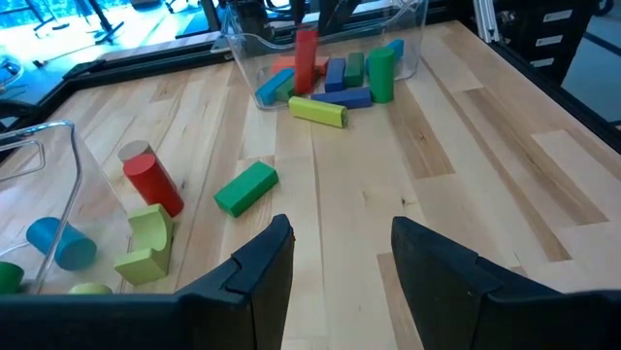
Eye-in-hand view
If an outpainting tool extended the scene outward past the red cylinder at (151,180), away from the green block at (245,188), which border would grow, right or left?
Left.
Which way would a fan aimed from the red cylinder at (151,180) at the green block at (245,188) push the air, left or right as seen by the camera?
Right.
